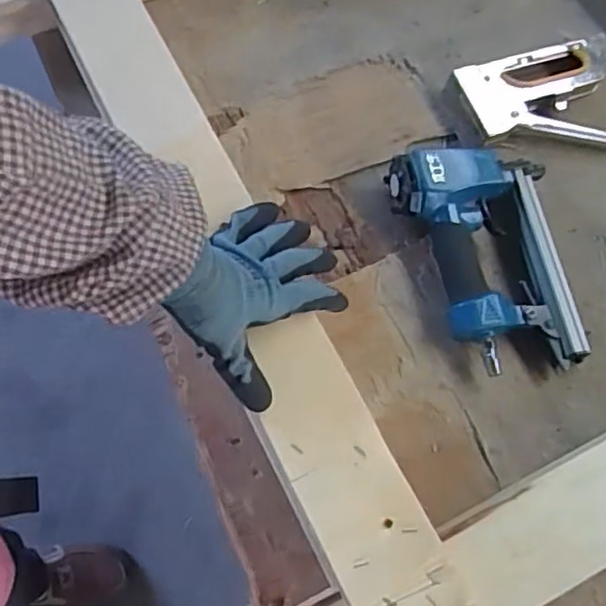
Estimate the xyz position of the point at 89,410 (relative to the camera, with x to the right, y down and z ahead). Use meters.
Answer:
(-0.376, 0.189, 1.117)

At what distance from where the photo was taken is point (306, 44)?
65.3 centimetres

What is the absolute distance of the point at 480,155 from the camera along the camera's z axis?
56.7 cm

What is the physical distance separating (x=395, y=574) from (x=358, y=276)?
0.247 meters

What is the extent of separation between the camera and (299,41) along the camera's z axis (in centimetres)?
65.4

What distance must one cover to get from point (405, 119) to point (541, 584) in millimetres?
419

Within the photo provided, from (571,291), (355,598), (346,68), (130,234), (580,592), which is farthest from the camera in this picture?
(346,68)

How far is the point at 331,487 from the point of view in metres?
0.424

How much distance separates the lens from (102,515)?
3.466 feet

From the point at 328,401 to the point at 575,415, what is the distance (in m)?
0.220

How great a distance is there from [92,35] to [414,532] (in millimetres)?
498

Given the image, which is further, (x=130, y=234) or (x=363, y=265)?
(x=363, y=265)

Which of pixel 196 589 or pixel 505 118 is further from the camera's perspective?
pixel 196 589

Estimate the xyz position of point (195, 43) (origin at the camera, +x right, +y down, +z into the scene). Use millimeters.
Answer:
(-107, -260, 640)

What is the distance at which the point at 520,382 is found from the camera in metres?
0.535

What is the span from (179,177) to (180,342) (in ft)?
0.621

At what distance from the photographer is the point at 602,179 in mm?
615

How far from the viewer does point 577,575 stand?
429mm

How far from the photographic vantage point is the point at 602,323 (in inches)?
22.01

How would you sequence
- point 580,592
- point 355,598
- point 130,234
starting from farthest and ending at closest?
point 580,592 → point 355,598 → point 130,234

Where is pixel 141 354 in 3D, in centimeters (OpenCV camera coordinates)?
(-28.8, 9.2, 113.4)

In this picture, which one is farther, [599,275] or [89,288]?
[599,275]

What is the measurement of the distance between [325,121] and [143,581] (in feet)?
2.508
